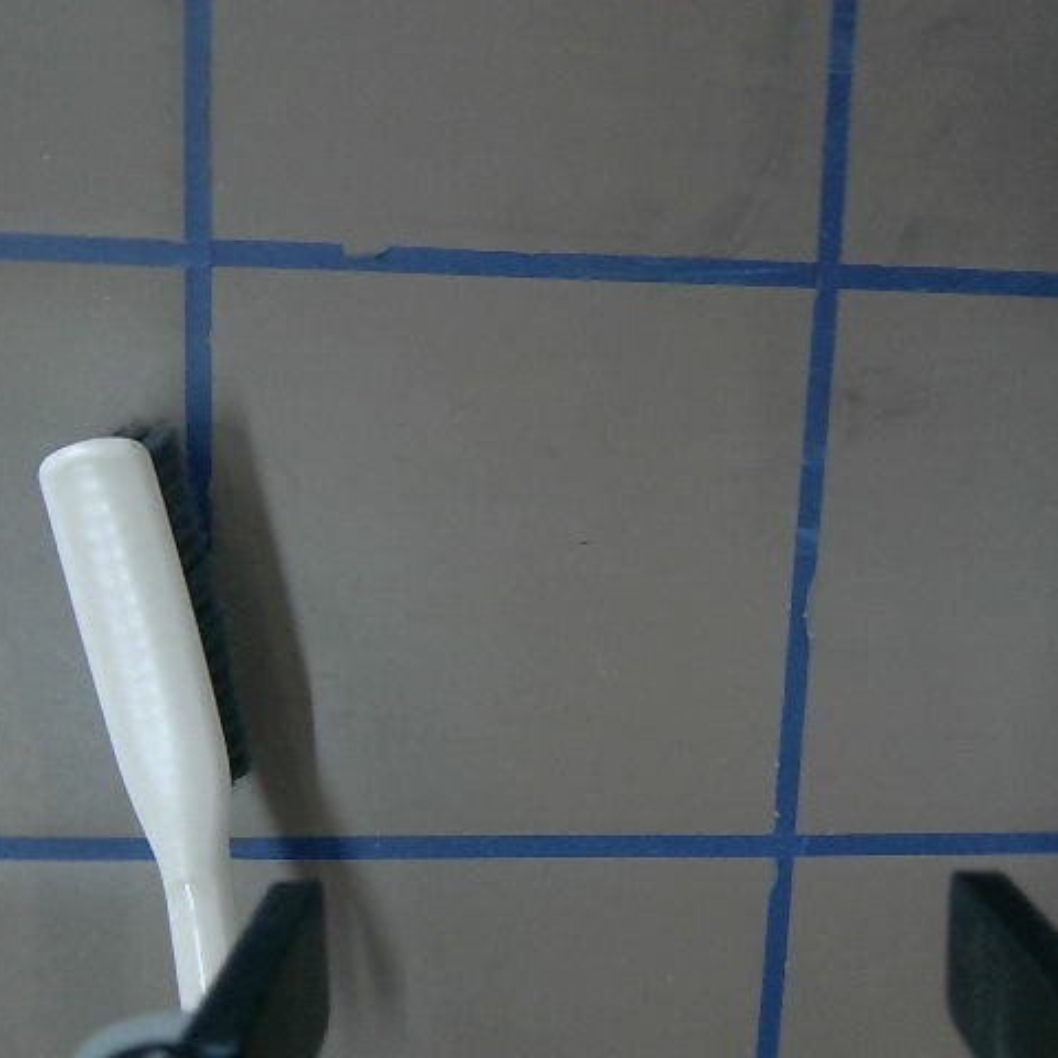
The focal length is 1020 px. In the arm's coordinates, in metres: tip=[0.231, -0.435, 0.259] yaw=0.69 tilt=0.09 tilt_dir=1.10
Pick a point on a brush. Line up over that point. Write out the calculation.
Brush: at (126, 530)
Spot straight below the gripper: (539, 631)
Offset right in the image ≈ -0.141 m
Offset up in the image ≈ 0.049 m
Image right, in the arm's axes = (cos(yaw), sin(yaw)) = (cos(0.69), sin(0.69)) = (0.771, 0.637)
Image up, in the arm's axes = (-sin(yaw), cos(yaw)) = (-0.637, 0.771)
Move = offset right × image right + offset up × image up = -0.141 × (0.771, 0.637) + 0.049 × (-0.637, 0.771) = (-0.140, -0.052) m
New position = tip + move = (0.231, -0.435) + (-0.140, -0.052) = (0.091, -0.487) m
Length of the move = √((-0.140)² + (-0.052)²) = 0.149 m
Already lined up (within 0.02 m)? 0.149 ≥ 0.02, so no
